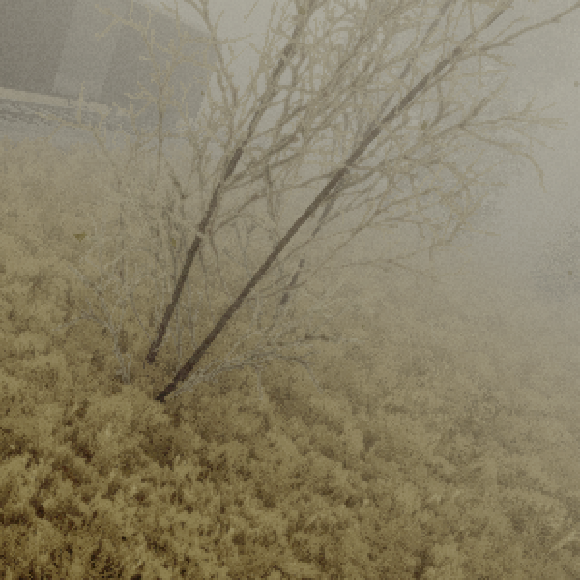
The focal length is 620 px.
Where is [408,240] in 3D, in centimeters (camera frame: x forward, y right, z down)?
(3061, 510, -223)

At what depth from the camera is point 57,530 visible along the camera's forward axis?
234 inches

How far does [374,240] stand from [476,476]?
16.5m

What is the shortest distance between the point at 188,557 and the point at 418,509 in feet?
12.9

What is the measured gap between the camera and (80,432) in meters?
7.36

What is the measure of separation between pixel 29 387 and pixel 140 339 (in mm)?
2262

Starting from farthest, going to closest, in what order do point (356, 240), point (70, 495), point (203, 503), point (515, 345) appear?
point (356, 240) > point (515, 345) > point (203, 503) > point (70, 495)

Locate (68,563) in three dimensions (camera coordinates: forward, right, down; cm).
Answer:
(510, -196, 243)

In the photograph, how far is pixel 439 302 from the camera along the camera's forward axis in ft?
70.6

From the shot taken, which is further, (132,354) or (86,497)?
(132,354)

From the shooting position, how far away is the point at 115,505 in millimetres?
6432

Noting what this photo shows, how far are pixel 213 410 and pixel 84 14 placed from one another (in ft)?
70.6

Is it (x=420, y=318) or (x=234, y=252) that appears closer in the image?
(x=234, y=252)

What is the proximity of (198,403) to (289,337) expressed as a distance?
4.31 metres

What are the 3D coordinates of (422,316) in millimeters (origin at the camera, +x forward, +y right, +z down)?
(19420, 3632, 805)

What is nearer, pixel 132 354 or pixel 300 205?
pixel 132 354

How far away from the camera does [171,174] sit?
866 centimetres

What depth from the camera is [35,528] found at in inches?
232

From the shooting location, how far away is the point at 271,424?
31.7ft

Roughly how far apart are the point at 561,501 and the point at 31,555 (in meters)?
9.73

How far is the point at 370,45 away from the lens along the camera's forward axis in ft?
36.8

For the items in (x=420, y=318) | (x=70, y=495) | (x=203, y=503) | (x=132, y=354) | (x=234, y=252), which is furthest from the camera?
(x=420, y=318)

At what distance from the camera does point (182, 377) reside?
9.19 m
